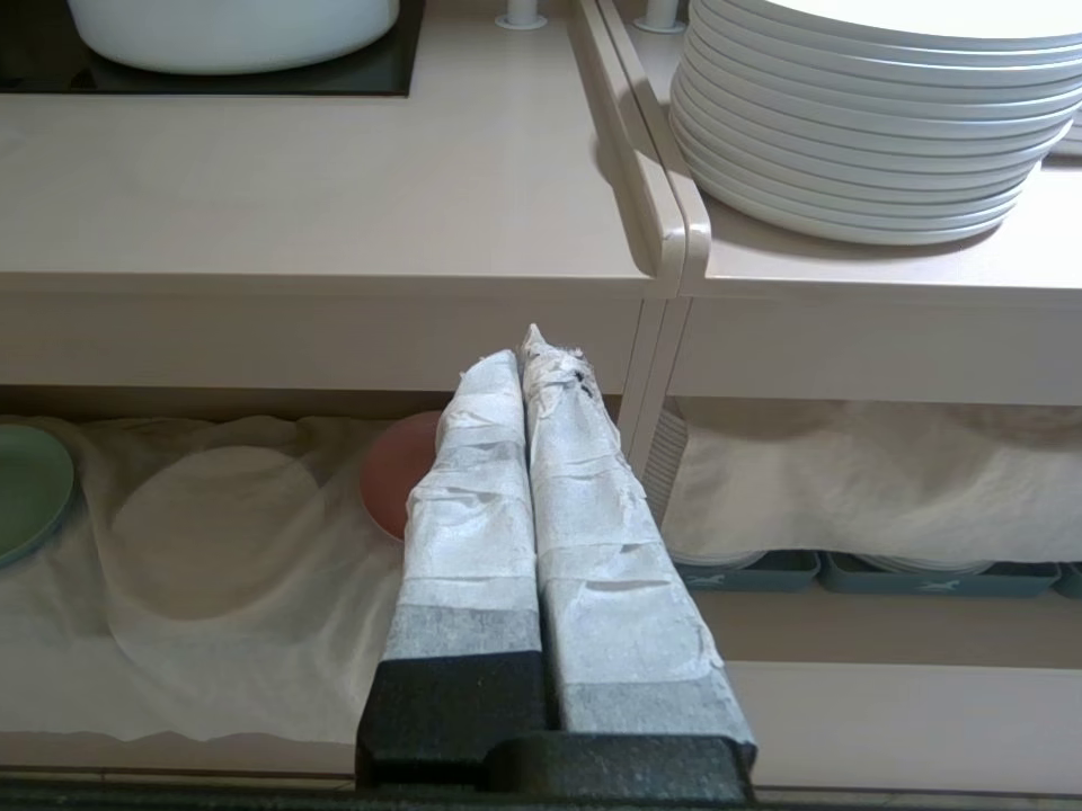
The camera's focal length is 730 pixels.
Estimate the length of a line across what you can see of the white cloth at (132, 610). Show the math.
Real span ~ 38.1 cm
Edge pixels: (131, 738), (135, 420)
Apparent span = sqrt((135 - 131)**2 + (738 - 420)**2) = 318 px
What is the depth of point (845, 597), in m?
0.823
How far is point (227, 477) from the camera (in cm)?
86.0
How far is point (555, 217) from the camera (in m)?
0.471
